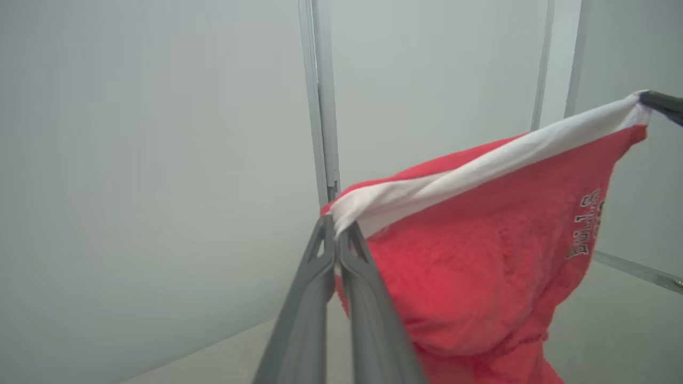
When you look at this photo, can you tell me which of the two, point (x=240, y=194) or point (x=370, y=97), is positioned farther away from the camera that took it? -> Point (x=370, y=97).
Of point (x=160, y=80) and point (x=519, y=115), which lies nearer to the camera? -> Point (x=160, y=80).
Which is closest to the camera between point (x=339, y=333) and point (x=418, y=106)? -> Point (x=339, y=333).
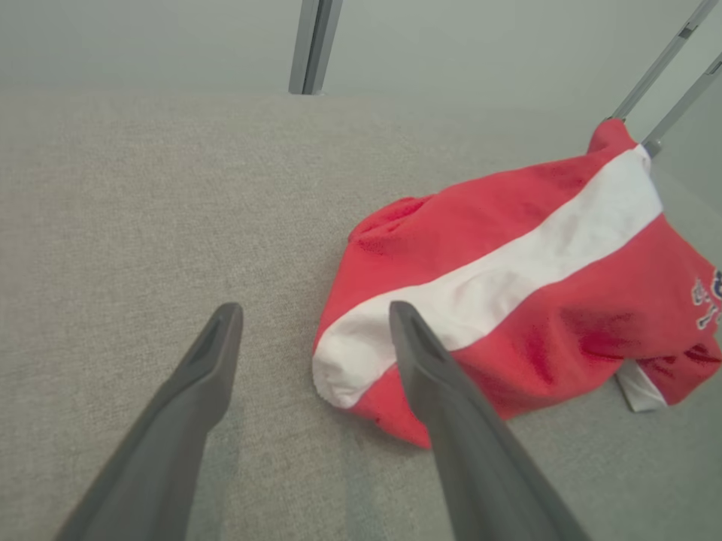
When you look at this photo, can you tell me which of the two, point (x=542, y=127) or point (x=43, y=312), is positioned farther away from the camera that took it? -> Point (x=542, y=127).
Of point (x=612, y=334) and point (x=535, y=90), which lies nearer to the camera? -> Point (x=612, y=334).
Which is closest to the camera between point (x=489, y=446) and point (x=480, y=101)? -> Point (x=489, y=446).
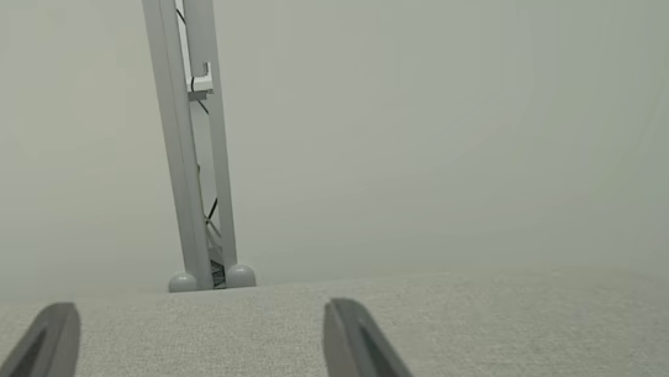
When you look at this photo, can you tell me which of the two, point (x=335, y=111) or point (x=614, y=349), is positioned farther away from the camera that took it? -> Point (x=335, y=111).
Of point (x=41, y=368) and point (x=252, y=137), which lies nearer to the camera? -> Point (x=41, y=368).
